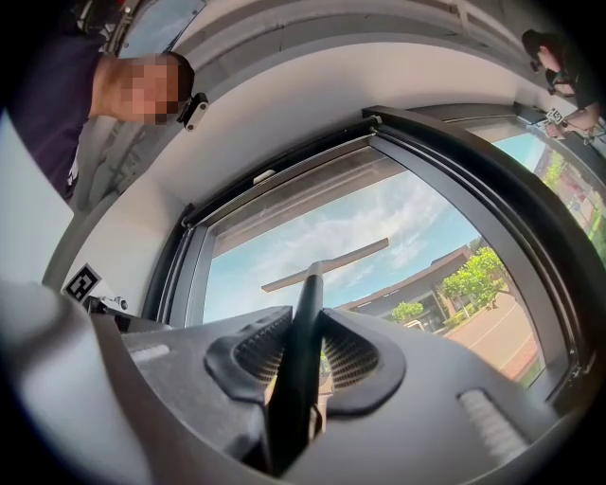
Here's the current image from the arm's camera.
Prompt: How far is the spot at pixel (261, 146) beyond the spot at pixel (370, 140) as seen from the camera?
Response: By about 6.2 cm.

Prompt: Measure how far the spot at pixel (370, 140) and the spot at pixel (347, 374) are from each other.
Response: Approximately 56.3 cm.

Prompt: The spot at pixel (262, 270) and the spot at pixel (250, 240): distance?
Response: Somewhere around 13.9 cm.

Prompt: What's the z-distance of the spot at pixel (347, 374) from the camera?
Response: It's roughly 7.3 cm from the lens.

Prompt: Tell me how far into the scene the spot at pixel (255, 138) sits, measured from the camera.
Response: The depth is 43.0 cm.

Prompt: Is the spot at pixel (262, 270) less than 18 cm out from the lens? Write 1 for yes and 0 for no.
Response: 0

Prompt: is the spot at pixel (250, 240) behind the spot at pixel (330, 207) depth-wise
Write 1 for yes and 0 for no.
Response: 1

